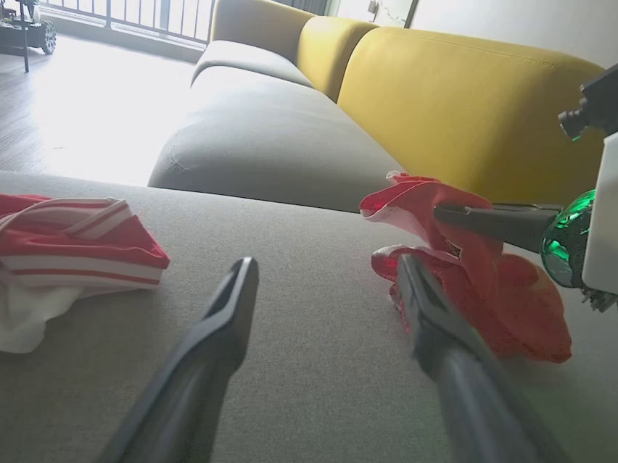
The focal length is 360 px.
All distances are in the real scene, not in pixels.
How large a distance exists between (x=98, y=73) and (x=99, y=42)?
1.25m

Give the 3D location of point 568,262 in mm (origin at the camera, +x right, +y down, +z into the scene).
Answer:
(161, 19, 209)

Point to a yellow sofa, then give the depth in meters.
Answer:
[463,83], 0.778 meters

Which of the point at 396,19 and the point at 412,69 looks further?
the point at 396,19

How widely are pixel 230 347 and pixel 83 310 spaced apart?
0.21 meters

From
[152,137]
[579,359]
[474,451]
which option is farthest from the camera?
[152,137]

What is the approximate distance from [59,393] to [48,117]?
1.72m

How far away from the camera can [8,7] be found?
7.413ft

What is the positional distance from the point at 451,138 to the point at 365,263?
1.783 ft

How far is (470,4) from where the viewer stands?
130.0 cm

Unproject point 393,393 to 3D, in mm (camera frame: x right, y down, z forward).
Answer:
(59, 114, 244)

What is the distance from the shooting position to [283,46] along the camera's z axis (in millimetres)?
2610

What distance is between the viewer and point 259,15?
2.54 meters

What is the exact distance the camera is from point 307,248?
378 millimetres

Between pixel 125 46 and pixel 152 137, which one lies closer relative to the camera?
pixel 152 137

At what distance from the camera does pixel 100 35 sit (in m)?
3.22

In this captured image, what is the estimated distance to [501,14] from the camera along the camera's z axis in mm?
1125

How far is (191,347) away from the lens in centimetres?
7.5

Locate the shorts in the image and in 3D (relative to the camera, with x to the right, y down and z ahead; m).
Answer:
(517, 309), at (0.171, 0.064, 0.279)
